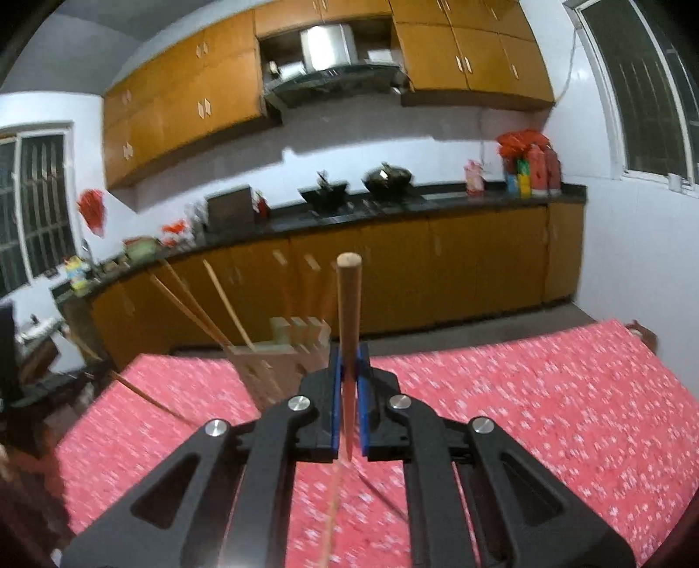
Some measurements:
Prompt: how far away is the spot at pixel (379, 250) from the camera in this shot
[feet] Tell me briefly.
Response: 4.7 feet or so.

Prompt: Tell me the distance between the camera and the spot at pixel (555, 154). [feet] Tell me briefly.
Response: Roughly 4.3 feet.

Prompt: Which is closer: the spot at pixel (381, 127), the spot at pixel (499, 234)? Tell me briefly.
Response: The spot at pixel (499, 234), by the look of it.

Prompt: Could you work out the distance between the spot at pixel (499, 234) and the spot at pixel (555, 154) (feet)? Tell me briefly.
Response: The distance is about 2.9 feet.

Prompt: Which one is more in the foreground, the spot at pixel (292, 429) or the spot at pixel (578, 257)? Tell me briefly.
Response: The spot at pixel (292, 429), by the look of it.

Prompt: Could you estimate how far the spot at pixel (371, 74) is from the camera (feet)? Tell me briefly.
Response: It's about 4.0 feet away.

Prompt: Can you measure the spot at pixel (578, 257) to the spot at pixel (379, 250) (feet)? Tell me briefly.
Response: They're about 4.7 feet apart.

